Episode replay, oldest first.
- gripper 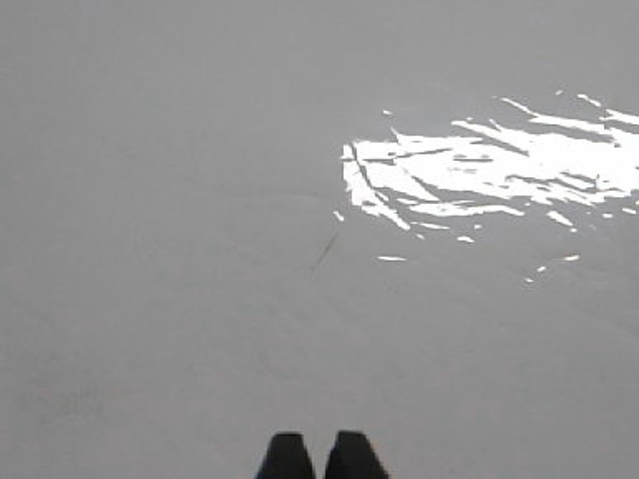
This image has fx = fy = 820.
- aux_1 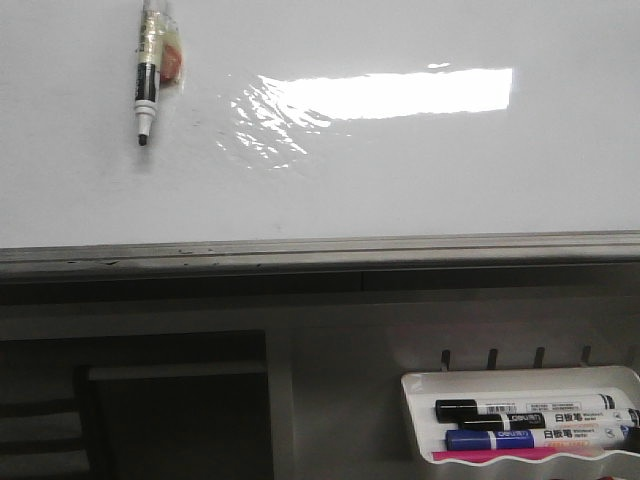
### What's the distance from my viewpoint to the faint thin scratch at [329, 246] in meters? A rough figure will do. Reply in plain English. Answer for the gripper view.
About 0.29 m from the camera.

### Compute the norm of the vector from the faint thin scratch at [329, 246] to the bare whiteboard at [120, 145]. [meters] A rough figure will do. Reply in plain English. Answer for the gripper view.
Around 0.09 m, point to point.

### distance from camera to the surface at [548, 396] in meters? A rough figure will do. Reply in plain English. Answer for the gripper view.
It's about 0.27 m away.

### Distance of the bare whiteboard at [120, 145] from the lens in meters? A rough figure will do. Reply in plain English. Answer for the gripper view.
Its depth is about 0.30 m.

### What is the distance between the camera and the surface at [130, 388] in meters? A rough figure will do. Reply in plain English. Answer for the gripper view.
0.27 m.

